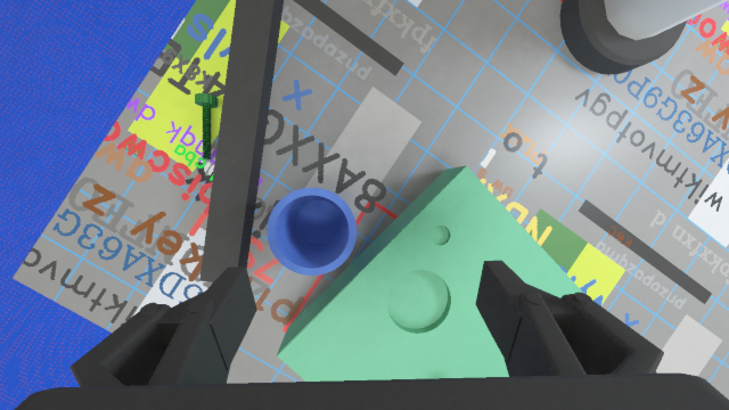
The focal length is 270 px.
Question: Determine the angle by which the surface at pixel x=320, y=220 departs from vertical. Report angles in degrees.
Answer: 90°

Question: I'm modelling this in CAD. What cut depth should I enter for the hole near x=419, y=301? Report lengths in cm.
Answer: 0.6 cm

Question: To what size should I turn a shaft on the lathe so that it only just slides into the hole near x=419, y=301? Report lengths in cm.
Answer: 4.4 cm

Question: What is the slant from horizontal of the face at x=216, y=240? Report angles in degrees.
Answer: 0°

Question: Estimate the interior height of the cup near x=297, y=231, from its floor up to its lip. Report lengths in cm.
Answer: 4.4 cm

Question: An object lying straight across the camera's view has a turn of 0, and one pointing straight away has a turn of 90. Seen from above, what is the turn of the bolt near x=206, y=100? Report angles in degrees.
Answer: 88°

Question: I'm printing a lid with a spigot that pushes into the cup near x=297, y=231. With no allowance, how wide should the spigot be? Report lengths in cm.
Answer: 4.3 cm

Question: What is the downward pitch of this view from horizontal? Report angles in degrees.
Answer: 84°

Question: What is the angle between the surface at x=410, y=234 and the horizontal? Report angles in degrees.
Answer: 1°

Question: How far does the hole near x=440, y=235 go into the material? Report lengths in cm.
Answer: 0.3 cm

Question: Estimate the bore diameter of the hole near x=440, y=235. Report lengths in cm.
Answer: 1.3 cm

